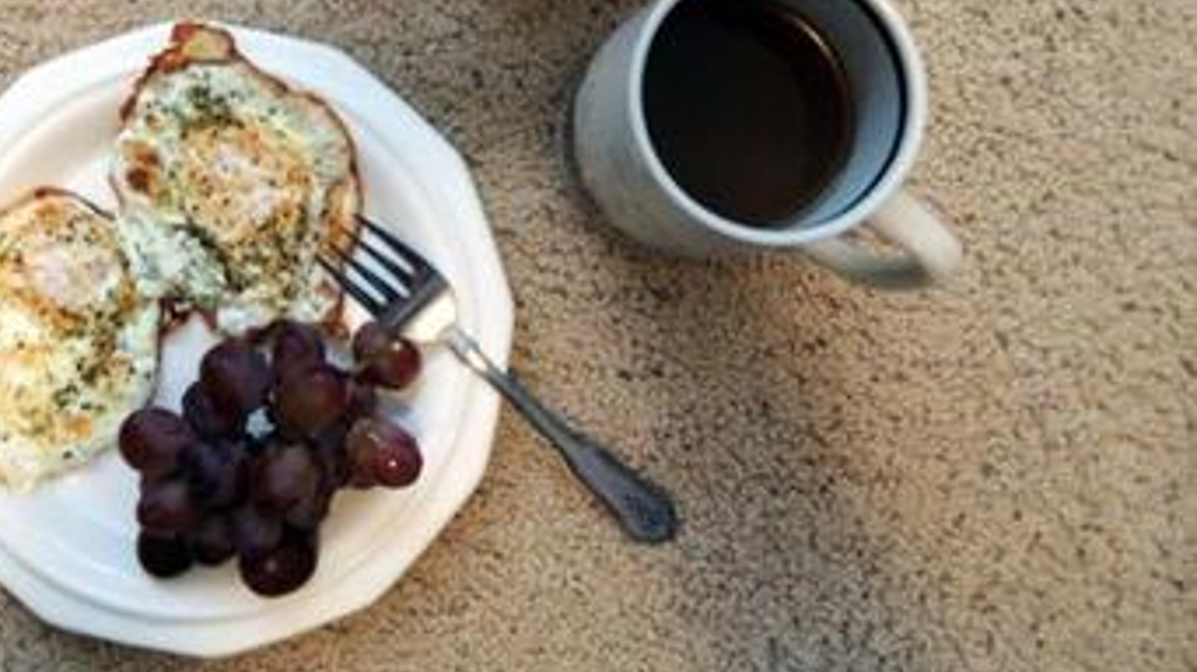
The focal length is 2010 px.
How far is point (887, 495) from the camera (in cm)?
75.5
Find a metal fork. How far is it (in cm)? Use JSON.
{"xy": [435, 320], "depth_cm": 68.2}
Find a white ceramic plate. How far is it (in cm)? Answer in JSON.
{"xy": [99, 502], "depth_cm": 70.1}
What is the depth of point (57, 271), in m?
0.698
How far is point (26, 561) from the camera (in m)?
0.681
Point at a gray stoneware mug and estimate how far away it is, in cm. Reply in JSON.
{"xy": [862, 155], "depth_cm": 65.6}
